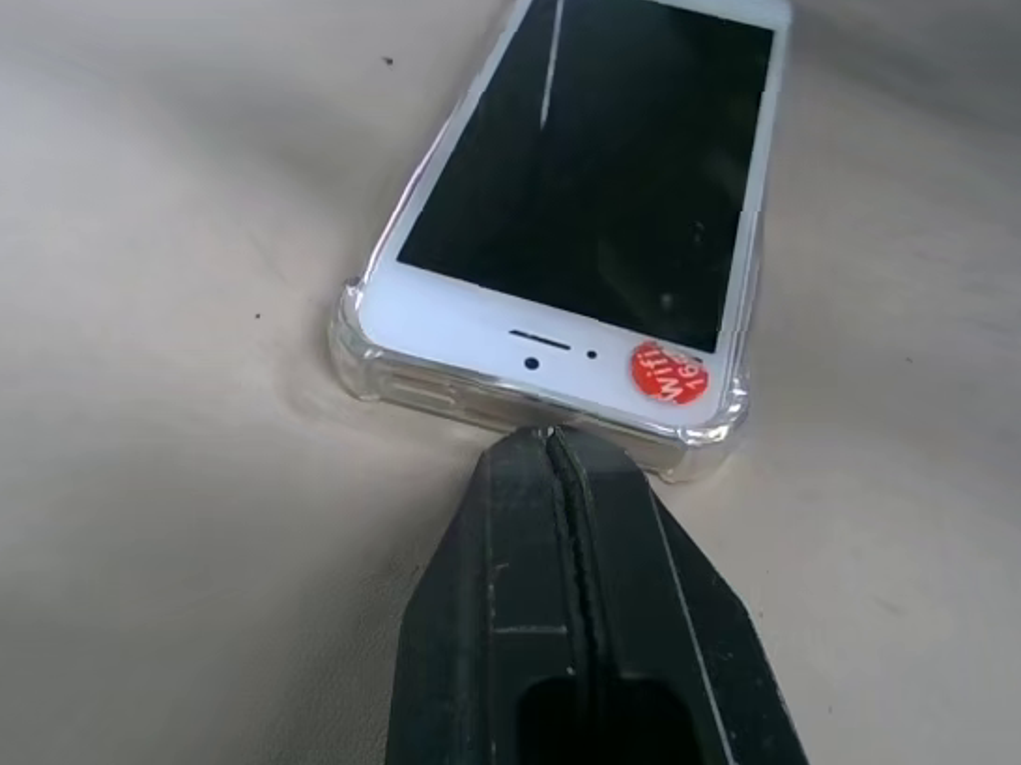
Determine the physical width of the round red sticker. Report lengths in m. around 0.011 m
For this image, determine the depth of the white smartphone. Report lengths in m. around 0.118 m
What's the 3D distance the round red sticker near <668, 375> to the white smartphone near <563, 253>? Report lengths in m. around 0.027 m
